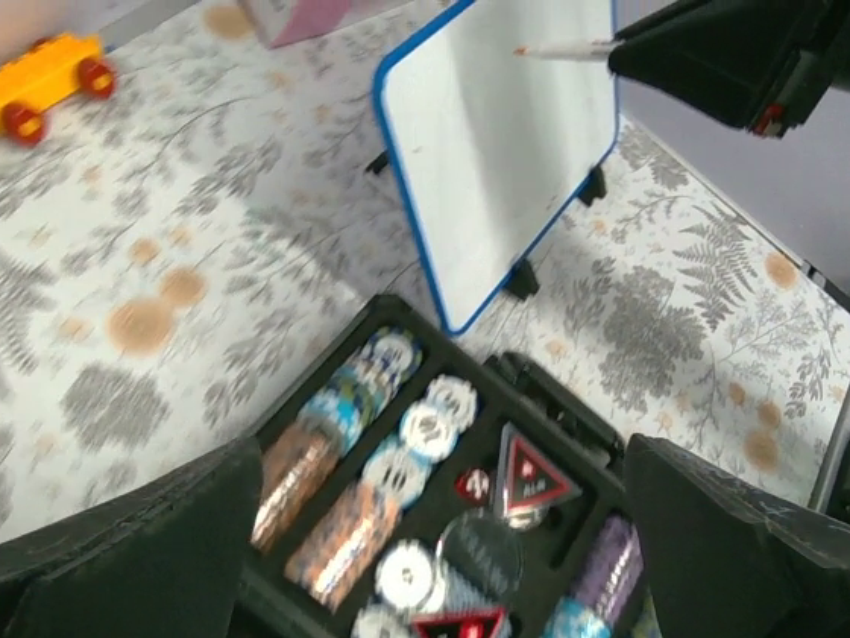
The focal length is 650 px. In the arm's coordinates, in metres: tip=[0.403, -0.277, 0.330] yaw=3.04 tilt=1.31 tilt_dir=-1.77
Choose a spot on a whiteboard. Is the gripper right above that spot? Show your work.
Whiteboard: at (497, 120)
Going straight down, the gripper lands at: (297, 575)
Error right in the picture ≈ 0.097 m
Error up in the picture ≈ 0.301 m
Picture right, in the arm's axes = (cos(yaw), sin(yaw)) = (cos(3.04), sin(3.04)) = (-0.995, 0.101)
Picture up, in the arm's axes = (-sin(yaw), cos(yaw)) = (-0.101, -0.995)
Move = error right × picture right + error up × picture up = 0.097 × (-0.995, 0.101) + 0.301 × (-0.101, -0.995) = (-0.127, -0.290) m
New position = tip + move = (0.403, -0.277) + (-0.127, -0.290) = (0.276, -0.567) m
Length of the move = √((-0.127)² + (-0.290)²) = 0.317 m
Lined up (within 0.02 m)? 0.317 ≥ 0.02, so no
